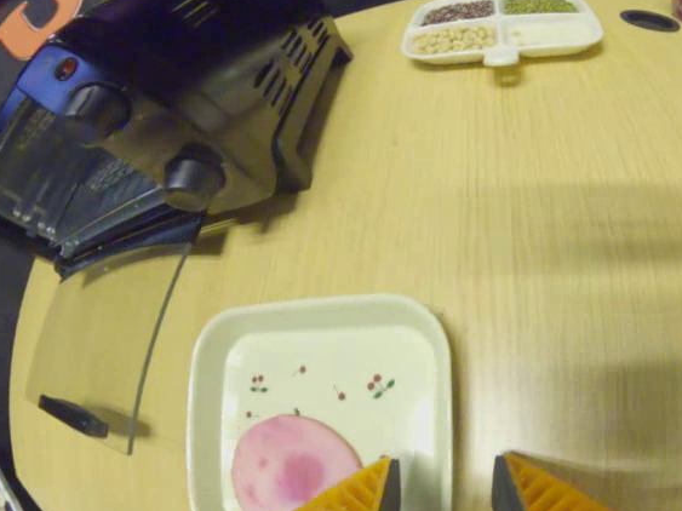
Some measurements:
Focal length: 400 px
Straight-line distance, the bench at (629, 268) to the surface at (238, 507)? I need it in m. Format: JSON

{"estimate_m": 0.239}

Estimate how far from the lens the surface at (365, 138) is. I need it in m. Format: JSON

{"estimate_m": 0.252}

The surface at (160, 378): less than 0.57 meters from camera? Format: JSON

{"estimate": true}

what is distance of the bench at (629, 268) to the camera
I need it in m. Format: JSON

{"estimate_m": 0.128}

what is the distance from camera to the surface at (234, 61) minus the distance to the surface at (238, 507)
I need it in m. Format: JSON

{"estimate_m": 0.029}

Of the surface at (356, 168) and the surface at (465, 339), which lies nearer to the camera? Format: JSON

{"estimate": "surface at (465, 339)"}

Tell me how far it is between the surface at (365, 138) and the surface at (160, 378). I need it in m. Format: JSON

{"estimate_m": 0.235}

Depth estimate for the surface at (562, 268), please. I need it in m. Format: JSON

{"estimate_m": 0.144}

